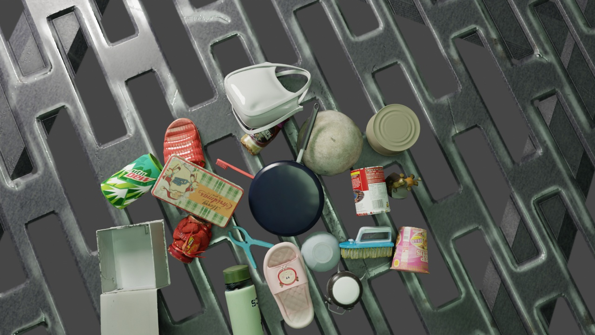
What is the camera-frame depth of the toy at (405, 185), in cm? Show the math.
Edges: (385, 180), (421, 180)
Physical size across the view ≈ 9.4 cm
Apparent size = 421 - 385 = 36 px
Focal length ≈ 430 px
Distance from the camera = focal length * physical size / apparent size = 430 * 9.4 / 36 = 112.3 cm
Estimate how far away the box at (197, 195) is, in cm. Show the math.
Edges: (160, 173), (234, 210)
Physical size across the view ≈ 20.7 cm
Apparent size = sqrt((234 - 160)^2 + (210 - 173)^2) = 83 px
Distance from the camera = focal length * physical size / apparent size = 430 * 20.7 / 83 = 107.2 cm
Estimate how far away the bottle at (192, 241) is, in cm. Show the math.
Edges: (199, 217), (180, 261)
Physical size across the view ≈ 11.8 cm
Apparent size = sqrt((199 - 180)^2 + (261 - 217)^2) = 48 px
Distance from the camera = focal length * physical size / apparent size = 430 * 11.8 / 48 = 105.7 cm
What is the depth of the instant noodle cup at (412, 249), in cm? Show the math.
Edges: (409, 226), (409, 272)
Physical size across the view ≈ 11.6 cm
Apparent size = 272 - 226 = 46 px
Distance from the camera = focal length * physical size / apparent size = 430 * 11.6 / 46 = 108.4 cm
